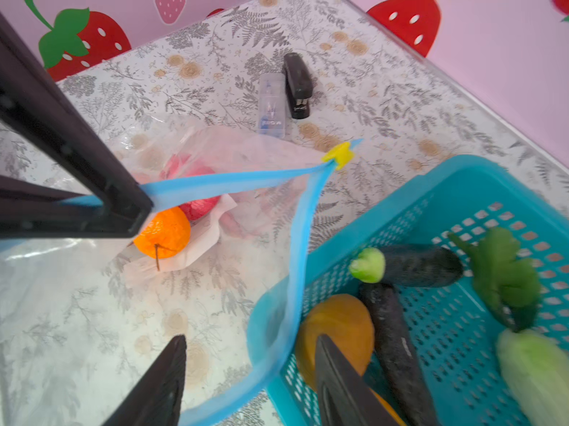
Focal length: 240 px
In this shot, the vertical image direction of the dark eggplant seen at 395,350 with respect to the teal basket seen at 468,198 is down.
Increasing the gripper's distance from the dark eggplant requires a lateral move to the left.
The sideways direction that takes the gripper toward the teal basket seen at 468,198 is right.
